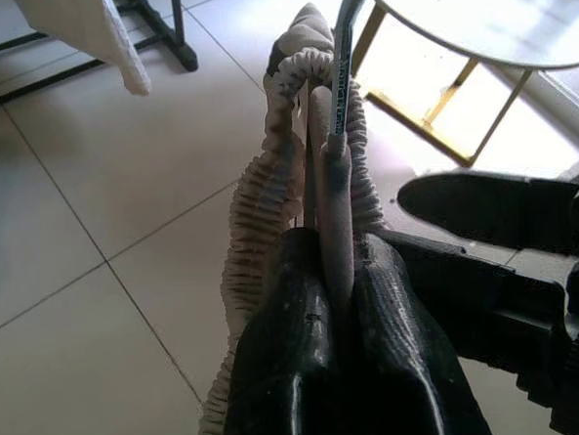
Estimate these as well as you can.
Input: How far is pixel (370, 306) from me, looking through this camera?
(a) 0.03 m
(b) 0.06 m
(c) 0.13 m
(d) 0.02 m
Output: (b)
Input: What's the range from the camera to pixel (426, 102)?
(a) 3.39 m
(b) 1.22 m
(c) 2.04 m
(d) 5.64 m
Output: (b)
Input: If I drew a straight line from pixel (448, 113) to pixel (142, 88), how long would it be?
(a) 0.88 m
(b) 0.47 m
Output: (a)
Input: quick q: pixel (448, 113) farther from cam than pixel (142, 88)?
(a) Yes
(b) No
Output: (a)
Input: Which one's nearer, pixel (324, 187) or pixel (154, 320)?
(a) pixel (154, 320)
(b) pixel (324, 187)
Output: (b)
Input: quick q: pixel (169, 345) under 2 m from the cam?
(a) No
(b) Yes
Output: (b)
